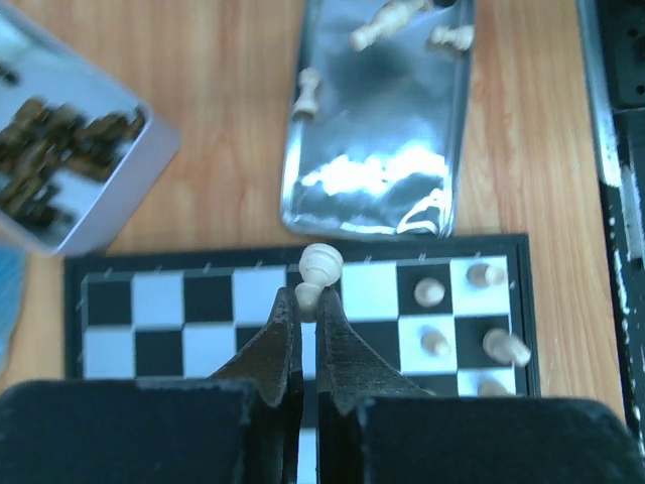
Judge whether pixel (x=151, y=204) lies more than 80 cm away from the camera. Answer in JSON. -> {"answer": false}
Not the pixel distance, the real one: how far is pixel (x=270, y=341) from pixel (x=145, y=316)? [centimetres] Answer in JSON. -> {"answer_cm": 23}
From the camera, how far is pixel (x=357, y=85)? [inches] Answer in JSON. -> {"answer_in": 12}
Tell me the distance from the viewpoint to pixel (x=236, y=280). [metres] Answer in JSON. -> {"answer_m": 0.29}
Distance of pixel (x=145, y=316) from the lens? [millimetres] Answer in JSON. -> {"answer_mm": 294}
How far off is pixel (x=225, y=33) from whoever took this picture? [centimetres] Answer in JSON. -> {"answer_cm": 33}
